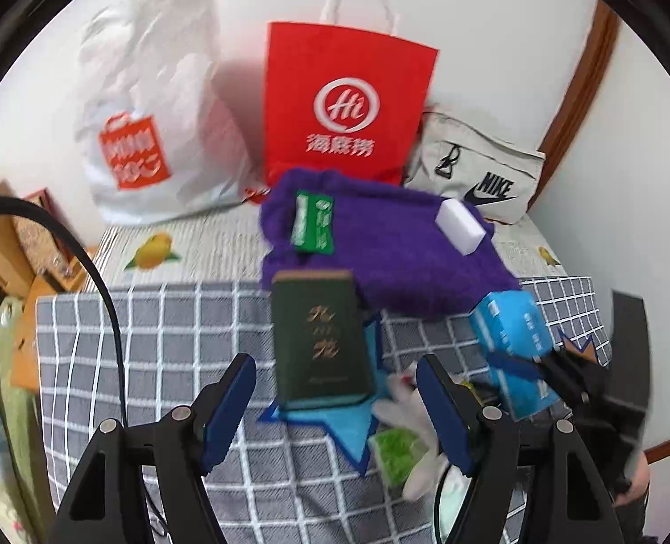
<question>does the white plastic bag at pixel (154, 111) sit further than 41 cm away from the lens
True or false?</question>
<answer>False.</answer>
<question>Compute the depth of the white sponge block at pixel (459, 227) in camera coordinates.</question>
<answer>Around 39.2 cm.</answer>
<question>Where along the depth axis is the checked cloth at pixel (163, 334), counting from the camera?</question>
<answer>Around 24.4 cm.</answer>
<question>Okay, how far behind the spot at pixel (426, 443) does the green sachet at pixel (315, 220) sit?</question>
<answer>Around 18.7 cm.</answer>
